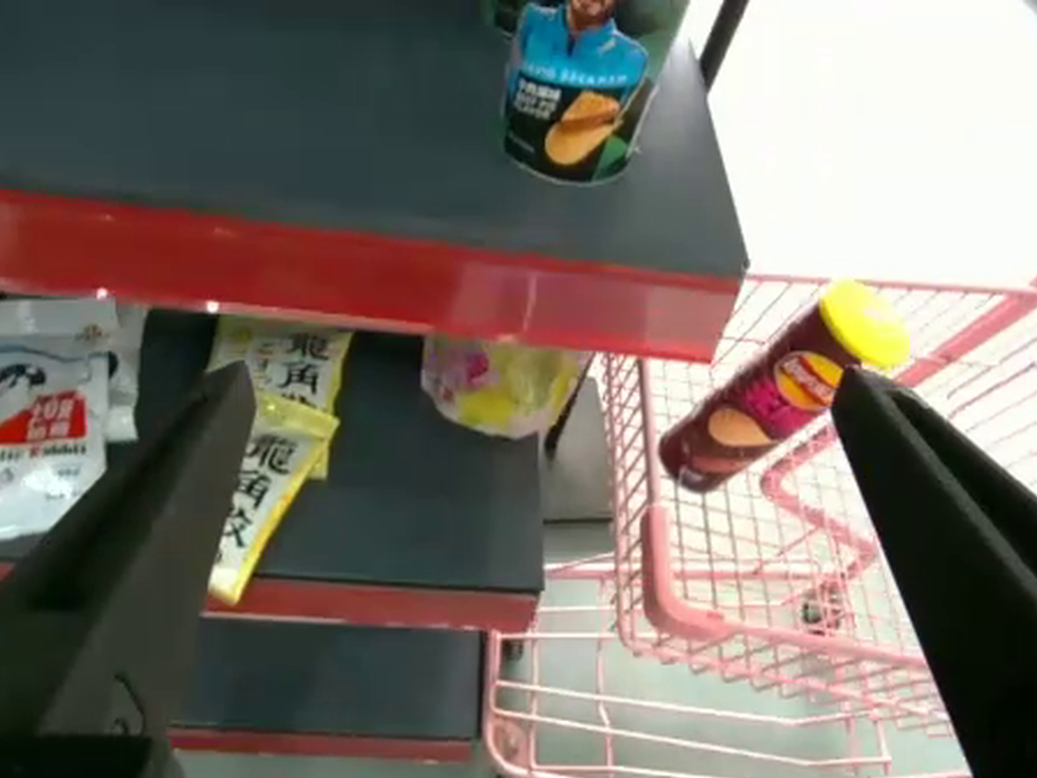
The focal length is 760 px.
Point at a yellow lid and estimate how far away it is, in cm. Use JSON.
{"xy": [862, 322], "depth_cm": 48.5}
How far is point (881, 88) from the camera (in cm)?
234.3
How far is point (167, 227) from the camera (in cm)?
29.1
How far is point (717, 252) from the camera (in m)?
0.316
